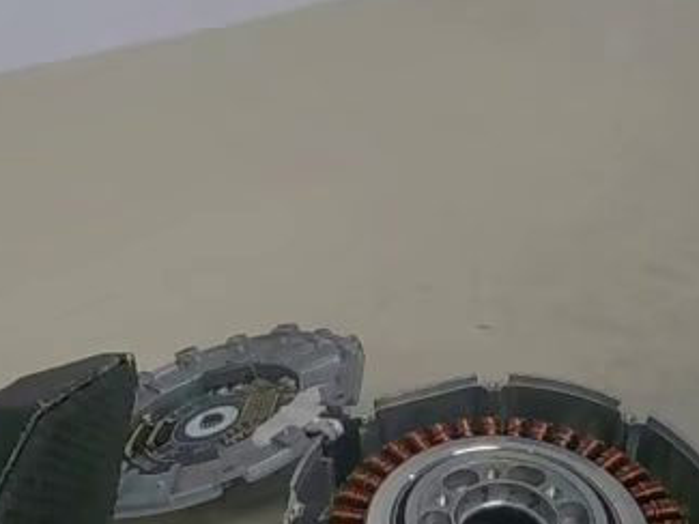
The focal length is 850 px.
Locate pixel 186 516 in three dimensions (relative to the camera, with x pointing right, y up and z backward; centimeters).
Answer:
(-3.9, -6.1, -19.7)

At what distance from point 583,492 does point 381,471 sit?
0.141 feet

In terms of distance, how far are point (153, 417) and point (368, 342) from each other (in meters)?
0.071

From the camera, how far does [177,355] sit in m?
0.246

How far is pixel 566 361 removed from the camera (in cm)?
24.3

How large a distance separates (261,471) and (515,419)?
0.197ft

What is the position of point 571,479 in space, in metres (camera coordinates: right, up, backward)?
(0.046, -0.045, -0.174)

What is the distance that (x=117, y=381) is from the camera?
94 mm

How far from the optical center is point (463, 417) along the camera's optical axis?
0.662ft

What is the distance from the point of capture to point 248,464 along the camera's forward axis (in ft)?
0.605

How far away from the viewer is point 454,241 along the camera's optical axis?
1.033 ft

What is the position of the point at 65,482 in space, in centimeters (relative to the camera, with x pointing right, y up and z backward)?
(-2.7, -2.1, -7.7)

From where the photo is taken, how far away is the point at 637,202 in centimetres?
33.0

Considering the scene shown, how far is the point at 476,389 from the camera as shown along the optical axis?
20.0cm

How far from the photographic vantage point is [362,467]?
0.617ft
